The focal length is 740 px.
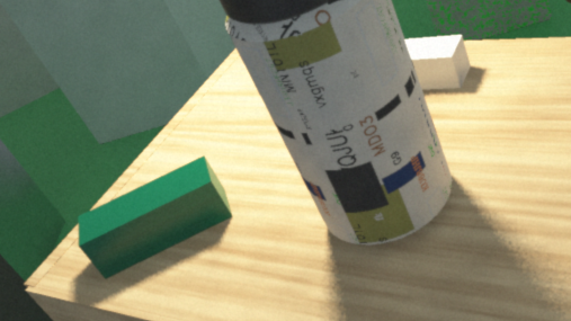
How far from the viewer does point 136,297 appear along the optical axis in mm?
410

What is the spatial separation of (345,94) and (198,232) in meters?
0.161

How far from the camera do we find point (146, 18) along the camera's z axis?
2.545 m

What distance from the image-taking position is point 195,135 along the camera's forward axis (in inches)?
20.38

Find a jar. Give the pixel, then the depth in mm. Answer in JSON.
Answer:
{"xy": [337, 77], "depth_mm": 301}

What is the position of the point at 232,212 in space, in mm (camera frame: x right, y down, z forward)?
(-30, 30, 434)

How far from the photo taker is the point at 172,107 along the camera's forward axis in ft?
9.085

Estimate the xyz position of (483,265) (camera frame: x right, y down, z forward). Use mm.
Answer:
(90, 48, 330)

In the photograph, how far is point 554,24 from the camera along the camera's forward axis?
2339 mm

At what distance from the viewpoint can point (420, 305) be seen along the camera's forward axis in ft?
1.073

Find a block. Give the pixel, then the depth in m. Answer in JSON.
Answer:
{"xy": [153, 217], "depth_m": 0.419}

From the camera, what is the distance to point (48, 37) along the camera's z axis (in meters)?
2.622

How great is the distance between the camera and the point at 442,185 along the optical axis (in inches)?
14.04
